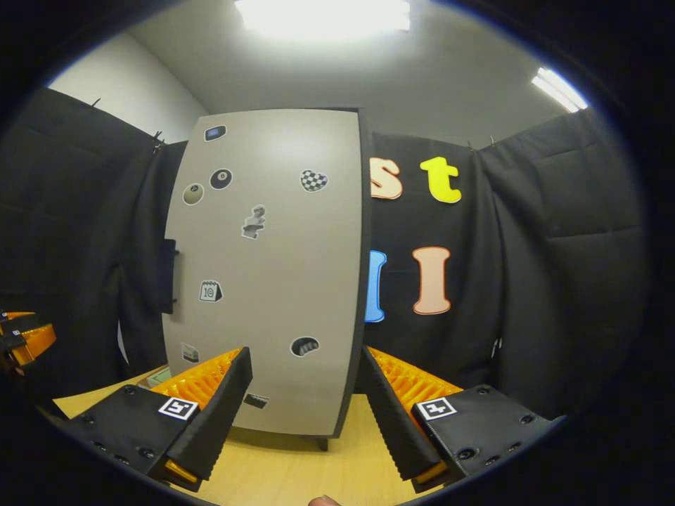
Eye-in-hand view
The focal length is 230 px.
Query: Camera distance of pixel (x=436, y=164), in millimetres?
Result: about 1029 millimetres
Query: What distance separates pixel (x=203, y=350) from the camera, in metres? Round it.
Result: about 0.32 metres
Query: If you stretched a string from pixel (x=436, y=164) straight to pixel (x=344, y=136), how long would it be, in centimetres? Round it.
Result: about 88 centimetres
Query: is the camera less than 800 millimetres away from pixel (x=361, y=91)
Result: no
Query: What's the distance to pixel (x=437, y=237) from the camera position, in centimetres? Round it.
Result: about 93 centimetres
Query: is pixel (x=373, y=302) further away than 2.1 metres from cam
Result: no
